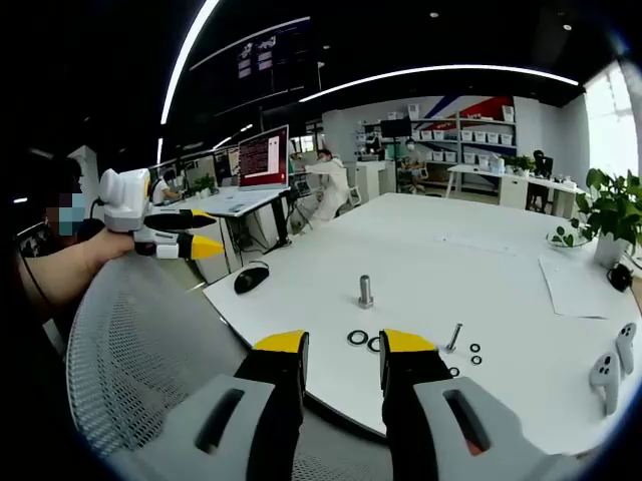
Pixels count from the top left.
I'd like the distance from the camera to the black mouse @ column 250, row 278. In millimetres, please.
516

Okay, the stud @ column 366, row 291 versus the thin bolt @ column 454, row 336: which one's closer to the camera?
thin bolt

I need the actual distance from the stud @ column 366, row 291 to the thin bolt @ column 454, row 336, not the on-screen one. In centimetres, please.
18.8

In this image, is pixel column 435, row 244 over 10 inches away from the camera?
Yes

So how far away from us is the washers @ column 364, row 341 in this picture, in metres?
0.327

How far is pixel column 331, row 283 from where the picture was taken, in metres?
0.502

